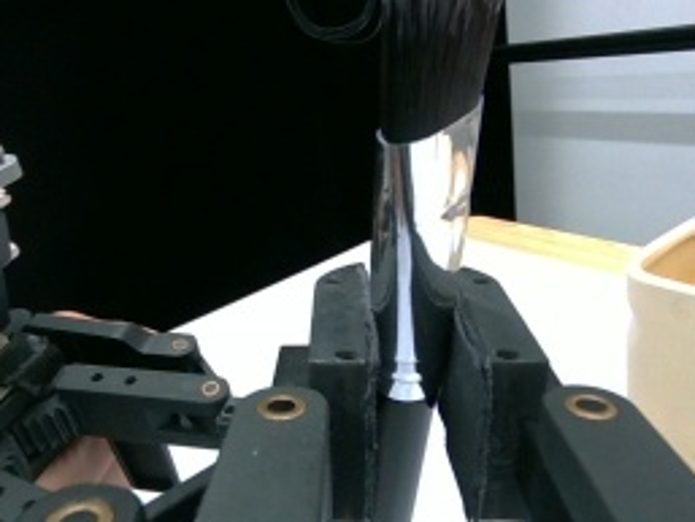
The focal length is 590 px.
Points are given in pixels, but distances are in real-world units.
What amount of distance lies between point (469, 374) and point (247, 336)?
426 mm

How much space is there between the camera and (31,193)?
1123 mm

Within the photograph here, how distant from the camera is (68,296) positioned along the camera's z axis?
120.6 centimetres

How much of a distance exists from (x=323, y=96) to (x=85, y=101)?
1.819 feet

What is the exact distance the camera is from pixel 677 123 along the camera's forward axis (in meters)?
1.40

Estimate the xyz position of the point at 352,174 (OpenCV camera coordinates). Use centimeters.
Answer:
(1.4, -22.6, 155.2)

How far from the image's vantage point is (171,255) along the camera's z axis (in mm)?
1309

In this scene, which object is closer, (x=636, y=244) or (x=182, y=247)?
(x=182, y=247)

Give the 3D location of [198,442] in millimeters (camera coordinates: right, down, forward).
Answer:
(-42, 51, 165)

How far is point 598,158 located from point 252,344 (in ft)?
4.61

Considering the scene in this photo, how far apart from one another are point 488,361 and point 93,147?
1238 millimetres

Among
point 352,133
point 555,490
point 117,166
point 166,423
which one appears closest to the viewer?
point 555,490

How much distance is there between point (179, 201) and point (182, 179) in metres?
0.05

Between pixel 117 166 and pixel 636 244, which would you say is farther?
pixel 636 244

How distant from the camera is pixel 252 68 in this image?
1.35 metres

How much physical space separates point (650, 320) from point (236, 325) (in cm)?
35.7

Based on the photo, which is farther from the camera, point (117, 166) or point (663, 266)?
point (117, 166)

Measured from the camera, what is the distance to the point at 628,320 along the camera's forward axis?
9.69 inches

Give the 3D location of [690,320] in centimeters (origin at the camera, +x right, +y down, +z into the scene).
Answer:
(12.8, 2.2, 21.7)

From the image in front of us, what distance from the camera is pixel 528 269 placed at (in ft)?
1.66

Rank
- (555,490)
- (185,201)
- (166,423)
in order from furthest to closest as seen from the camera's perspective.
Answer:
1. (185,201)
2. (166,423)
3. (555,490)

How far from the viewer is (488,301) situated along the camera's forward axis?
3.58 inches

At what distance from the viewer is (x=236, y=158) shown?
4.442 feet
